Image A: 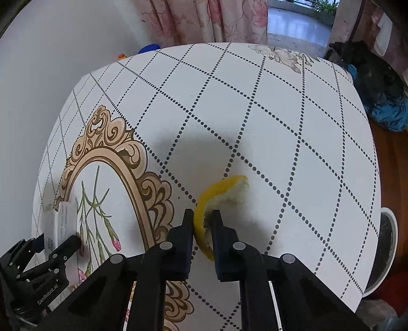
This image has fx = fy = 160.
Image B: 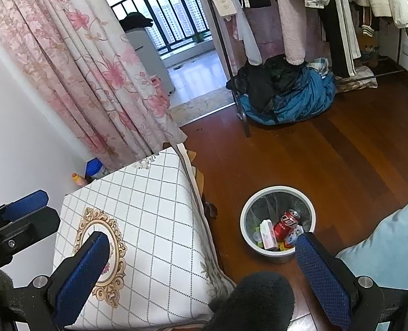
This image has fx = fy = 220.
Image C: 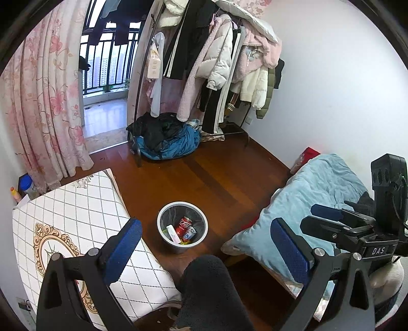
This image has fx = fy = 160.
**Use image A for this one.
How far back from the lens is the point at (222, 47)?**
193 millimetres.

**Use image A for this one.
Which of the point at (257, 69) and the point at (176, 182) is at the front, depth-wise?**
The point at (176, 182).

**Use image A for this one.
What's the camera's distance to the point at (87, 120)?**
204 millimetres.

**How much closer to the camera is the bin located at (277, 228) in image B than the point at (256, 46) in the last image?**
204 millimetres.

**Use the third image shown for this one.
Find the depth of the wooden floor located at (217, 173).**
1412 millimetres.

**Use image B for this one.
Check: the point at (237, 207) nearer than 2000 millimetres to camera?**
Yep.

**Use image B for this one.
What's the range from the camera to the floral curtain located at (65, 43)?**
848 millimetres.

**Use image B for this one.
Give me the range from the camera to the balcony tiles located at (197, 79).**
2002 millimetres.

